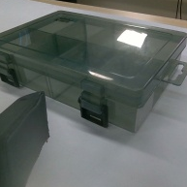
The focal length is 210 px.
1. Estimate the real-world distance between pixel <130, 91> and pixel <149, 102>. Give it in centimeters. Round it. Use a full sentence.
From pixel <130, 91> to pixel <149, 102> it is 4 cm.
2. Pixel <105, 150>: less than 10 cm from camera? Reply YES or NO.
NO
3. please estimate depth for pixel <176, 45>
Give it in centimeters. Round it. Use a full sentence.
The camera is separated from pixel <176, 45> by 22 cm.
